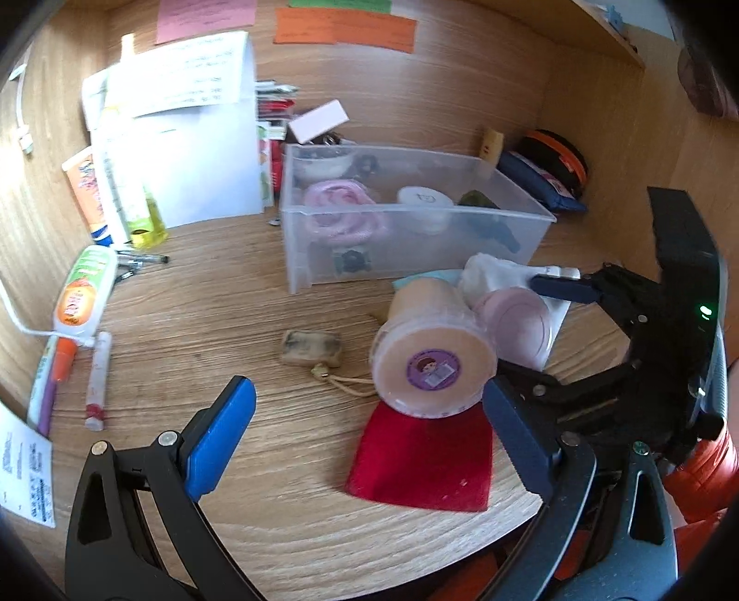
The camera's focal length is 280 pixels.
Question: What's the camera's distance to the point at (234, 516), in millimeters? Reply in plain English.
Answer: Along the camera's viewing axis, the point at (234, 516) is 107 mm out.

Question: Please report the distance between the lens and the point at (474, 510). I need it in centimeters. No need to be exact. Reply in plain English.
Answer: From the lens, the point at (474, 510) is about 11 cm away.

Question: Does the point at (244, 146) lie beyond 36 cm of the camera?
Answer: No

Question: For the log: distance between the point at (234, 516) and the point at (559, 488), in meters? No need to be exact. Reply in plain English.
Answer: As the crow flies, the point at (234, 516) to the point at (559, 488) is 0.15 m.

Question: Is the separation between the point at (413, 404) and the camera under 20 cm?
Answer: Yes

